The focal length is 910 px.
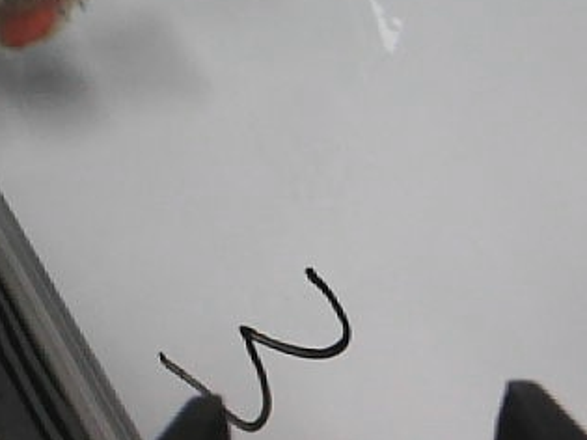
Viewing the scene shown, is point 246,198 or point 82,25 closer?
point 246,198

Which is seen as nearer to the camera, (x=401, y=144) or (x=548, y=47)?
(x=548, y=47)

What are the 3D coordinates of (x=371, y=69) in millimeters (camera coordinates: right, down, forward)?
(29, -56, 339)

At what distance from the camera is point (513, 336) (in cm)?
29.6

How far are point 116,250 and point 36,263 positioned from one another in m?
0.043

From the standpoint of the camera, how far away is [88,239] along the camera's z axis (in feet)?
1.320

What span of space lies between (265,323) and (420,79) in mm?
109

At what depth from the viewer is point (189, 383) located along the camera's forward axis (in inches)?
14.39

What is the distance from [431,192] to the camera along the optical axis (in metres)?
0.317

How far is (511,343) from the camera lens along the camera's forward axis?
0.297 meters

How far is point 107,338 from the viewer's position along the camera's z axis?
15.36 inches

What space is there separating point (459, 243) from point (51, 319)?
0.189 meters

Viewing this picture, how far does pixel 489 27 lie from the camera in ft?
1.025

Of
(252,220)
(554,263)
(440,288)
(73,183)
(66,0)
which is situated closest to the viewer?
(554,263)

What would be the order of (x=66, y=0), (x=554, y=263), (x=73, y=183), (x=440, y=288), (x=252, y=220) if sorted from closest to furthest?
1. (x=554, y=263)
2. (x=440, y=288)
3. (x=66, y=0)
4. (x=252, y=220)
5. (x=73, y=183)

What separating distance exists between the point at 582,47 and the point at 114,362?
225 mm

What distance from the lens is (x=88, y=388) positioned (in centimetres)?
38.8

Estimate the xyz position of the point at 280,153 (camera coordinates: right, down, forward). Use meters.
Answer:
(-0.005, -0.026, 0.357)

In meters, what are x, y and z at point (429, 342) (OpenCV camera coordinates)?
(0.047, 0.042, 0.313)

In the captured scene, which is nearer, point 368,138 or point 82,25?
point 368,138

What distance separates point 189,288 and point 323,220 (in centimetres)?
6.6

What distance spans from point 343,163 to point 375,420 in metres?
0.094

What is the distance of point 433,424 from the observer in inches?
12.20
